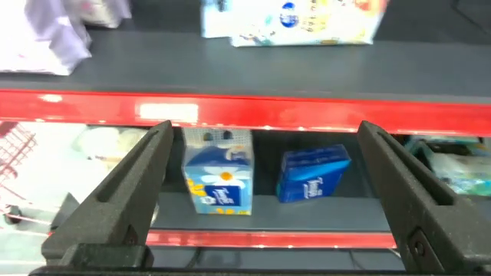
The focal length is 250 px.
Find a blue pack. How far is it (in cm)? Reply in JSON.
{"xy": [311, 172], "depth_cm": 56.0}
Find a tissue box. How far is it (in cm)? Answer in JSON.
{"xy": [219, 180], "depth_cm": 51.4}
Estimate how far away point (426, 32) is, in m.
0.411
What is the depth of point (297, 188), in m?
0.599
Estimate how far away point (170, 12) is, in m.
0.452
